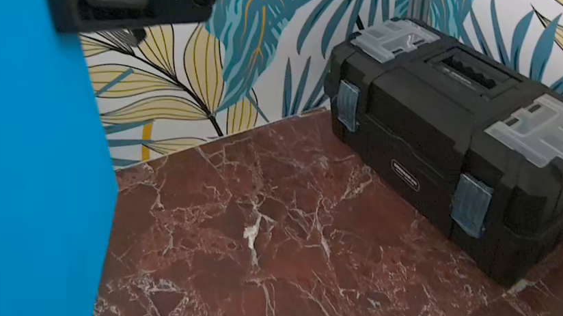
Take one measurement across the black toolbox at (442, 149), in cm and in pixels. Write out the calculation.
Physical size: about 23.8 cm
Edges: (401, 195), (515, 71)
Size in the image = sqrt((515 - 401)^2 + (195 - 71)^2) = 168 px
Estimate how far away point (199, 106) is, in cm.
88.6
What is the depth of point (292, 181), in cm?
77.5
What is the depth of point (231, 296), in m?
0.611
